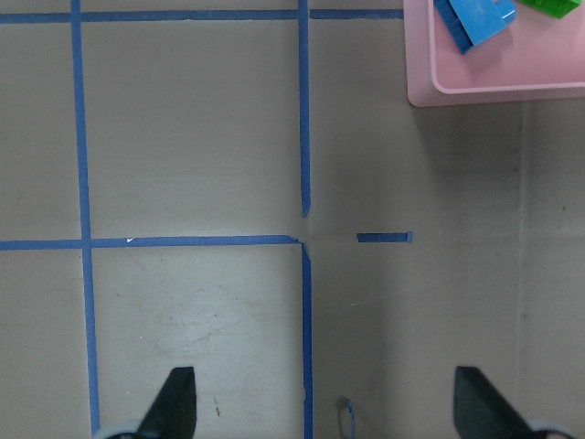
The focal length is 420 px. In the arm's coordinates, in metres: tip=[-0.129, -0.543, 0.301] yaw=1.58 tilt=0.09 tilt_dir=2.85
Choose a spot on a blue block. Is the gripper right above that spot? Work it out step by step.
Blue block: pixel (476, 17)
Spot straight below the gripper: (301, 266)
Offset right in the image ≈ 0.177 m
Offset up in the image ≈ 0.249 m
Image right, in the arm's axes = (cos(yaw), sin(yaw)) = (cos(1.58), sin(1.58)) = (-0.009, 1.000)
Image up, in the arm's axes = (-sin(yaw), cos(yaw)) = (-1.000, -0.009)
Move = offset right × image right + offset up × image up = 0.177 × (-0.009, 1.000) + 0.249 × (-1.000, -0.009) = (-0.251, 0.175) m
New position = tip + move = (-0.129, -0.543) + (-0.251, 0.175) = (-0.380, -0.368) m
Distance to move = √((-0.251)² + 0.175²) = 0.306 m
Lined up (within 0.02 m)? 0.306 ≥ 0.02, so no
